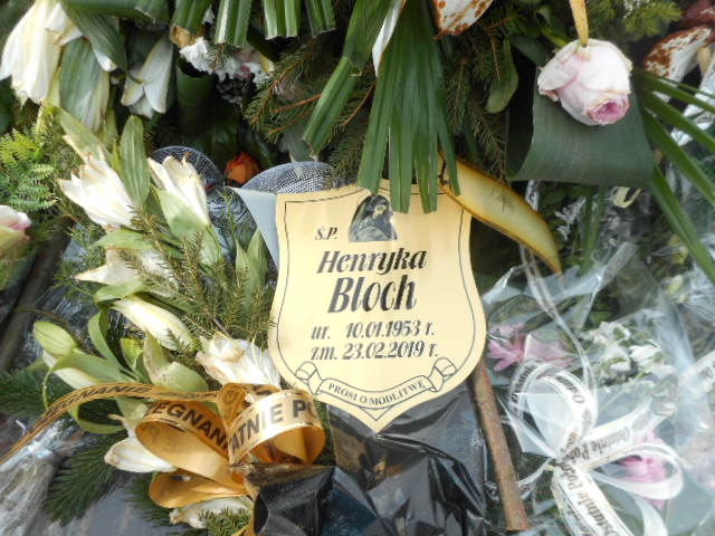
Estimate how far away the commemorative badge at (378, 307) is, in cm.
50.0
